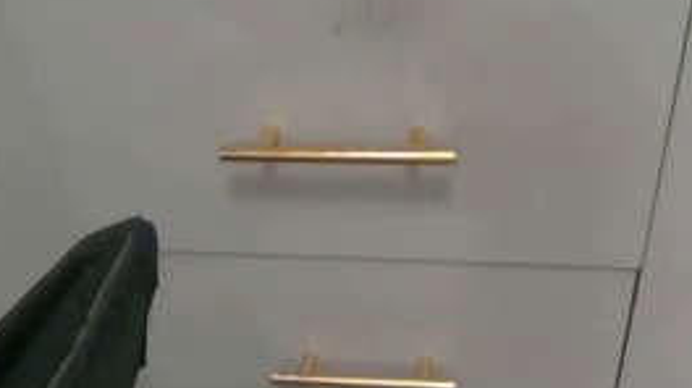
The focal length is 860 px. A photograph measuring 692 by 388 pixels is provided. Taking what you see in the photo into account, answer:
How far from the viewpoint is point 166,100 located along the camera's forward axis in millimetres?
571

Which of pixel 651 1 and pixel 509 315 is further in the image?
pixel 509 315

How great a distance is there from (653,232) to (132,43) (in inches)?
14.29

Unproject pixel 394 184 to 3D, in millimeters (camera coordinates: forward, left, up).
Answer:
(589, -34, 6)

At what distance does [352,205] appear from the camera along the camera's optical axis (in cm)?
60.7

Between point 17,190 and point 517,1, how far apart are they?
1.262ft

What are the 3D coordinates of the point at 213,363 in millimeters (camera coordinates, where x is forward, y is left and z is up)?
(753, 113, -148)

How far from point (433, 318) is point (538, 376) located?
11.1 centimetres

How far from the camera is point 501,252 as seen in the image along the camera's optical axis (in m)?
0.61

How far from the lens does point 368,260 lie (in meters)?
0.64

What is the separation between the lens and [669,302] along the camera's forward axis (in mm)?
623

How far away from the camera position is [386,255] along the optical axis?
634 mm

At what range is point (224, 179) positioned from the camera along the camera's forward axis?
60.8 centimetres

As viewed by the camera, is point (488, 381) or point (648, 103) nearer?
point (648, 103)

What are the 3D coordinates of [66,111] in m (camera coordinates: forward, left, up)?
(0.589, 0.181, 0.053)

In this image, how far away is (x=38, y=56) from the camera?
564 millimetres

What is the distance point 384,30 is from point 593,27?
4.75 inches

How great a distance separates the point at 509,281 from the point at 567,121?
0.495 ft

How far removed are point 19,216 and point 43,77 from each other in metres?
0.14

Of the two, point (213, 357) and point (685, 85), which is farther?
point (213, 357)

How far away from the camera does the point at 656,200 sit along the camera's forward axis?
0.56 meters
